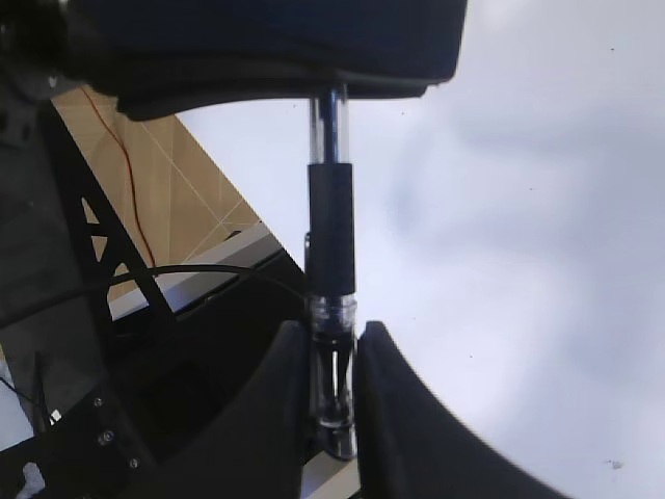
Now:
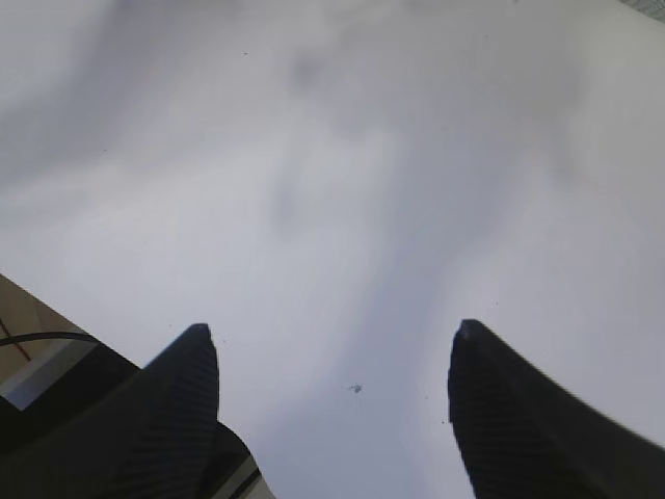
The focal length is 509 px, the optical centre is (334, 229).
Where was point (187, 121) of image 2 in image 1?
[512, 107]
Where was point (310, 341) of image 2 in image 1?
[576, 395]
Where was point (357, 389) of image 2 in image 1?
[616, 466]
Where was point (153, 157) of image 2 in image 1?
[455, 136]
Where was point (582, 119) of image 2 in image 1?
out of view
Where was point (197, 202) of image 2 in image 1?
[491, 200]
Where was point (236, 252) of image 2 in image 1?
[519, 268]
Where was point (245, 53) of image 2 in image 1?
[615, 49]
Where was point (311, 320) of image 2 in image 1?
[586, 373]
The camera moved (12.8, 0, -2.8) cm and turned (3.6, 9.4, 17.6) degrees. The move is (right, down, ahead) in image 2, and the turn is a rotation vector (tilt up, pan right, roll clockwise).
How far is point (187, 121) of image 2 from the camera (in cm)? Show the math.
In image 1: (512, 107)
Lens distortion: small
Without the rotation = (512, 107) rotated by (-3.6, -9.4, -17.6) degrees = (384, 111)
Parallax in x = 384 - 187 = 197 px
Pixels from centre = 384 - 334 = 50 px
Depth = (focal length * move right - pixels from centre * move ahead) / parallax = (509 * 12.8 - 50 * (-2.8)) / 197 = (6515.2 - (-140)) / 197 = 6655.2 / 197 = 33.8 cm
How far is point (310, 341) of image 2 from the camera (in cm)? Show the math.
In image 1: (576, 395)
Lens distortion: small
Without the rotation = (576, 395) rotated by (-3.6, -9.4, -17.6) degrees = (525, 353)
Parallax in x = 525 - 310 = 215 px
Pixels from centre = 525 - 334 = 191 px
Depth = (focal length * move right - pixels from centre * move ahead) / parallax = (509 * 12.8 - 191 * (-2.8)) / 215 = (6515.2 - (-534.8)) / 215 = 7050 / 215 = 32.8 cm
